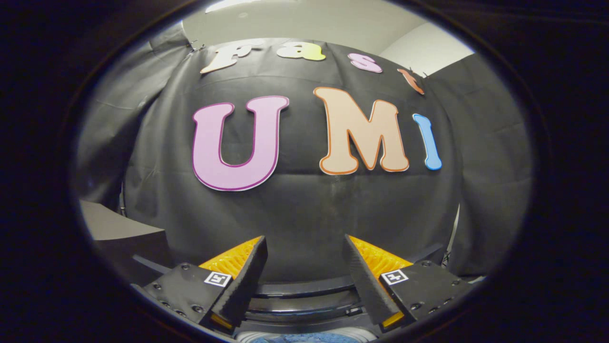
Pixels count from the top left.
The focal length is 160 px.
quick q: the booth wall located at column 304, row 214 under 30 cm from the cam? No.
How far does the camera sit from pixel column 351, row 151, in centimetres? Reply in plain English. The range from the camera to pixel column 351, row 151 is 42.8 cm.
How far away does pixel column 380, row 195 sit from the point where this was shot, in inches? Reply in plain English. In camera coordinates, pixel column 380, row 195 has a depth of 17.3 in.
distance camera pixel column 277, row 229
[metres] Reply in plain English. Pixel column 277, row 229 appears at a camera distance of 0.377 m.
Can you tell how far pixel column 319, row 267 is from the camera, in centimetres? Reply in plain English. The estimated depth of pixel column 319, row 267 from the camera is 38.5 cm.
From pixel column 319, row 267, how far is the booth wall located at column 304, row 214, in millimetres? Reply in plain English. As the crow flies, pixel column 319, row 267 to the booth wall located at column 304, row 214 is 197 mm.
